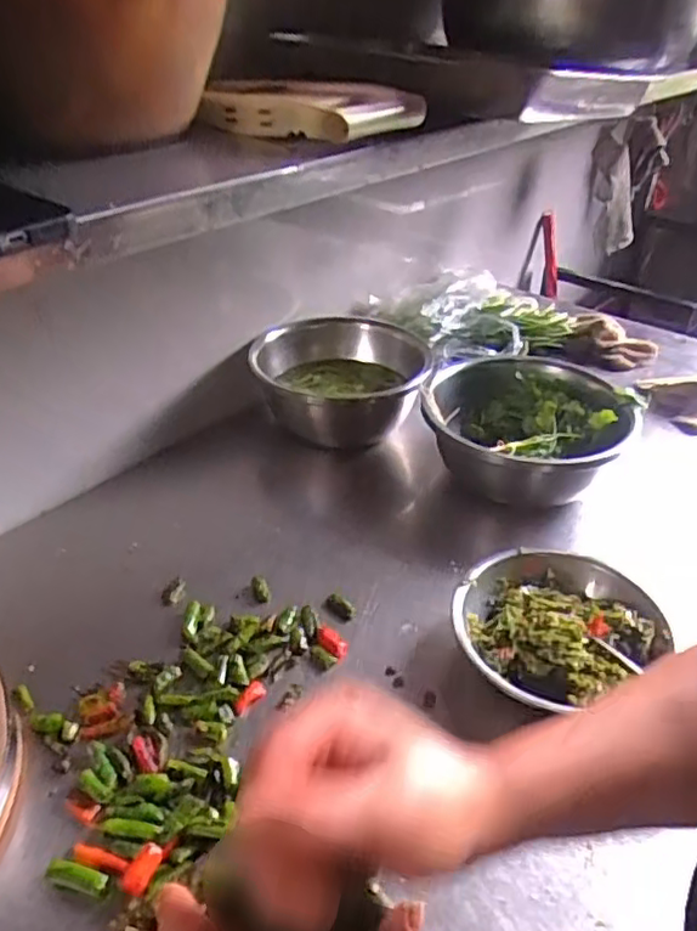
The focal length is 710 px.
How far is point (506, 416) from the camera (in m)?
0.81
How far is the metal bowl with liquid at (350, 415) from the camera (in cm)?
94.3
